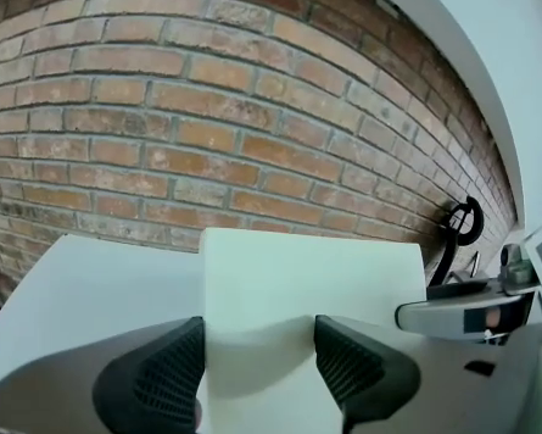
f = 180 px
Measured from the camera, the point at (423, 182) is 19.6 in away.
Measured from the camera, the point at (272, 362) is 3.2 in away.
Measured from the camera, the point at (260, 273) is 3.7 in away.
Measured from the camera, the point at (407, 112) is 15.0 in away.
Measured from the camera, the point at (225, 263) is 3.6 in away.
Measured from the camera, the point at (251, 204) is 16.1 in away.
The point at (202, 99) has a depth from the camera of 11.5 in.
